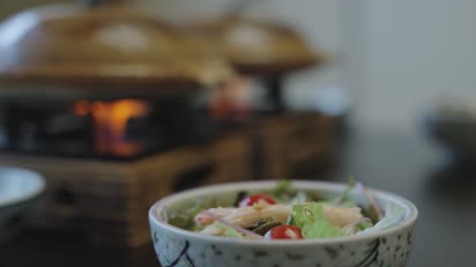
(1) Looking at this photo, what's the depth of the salad in bowl located at (x=282, y=215) in metres? Digits only.
Solution: 0.531
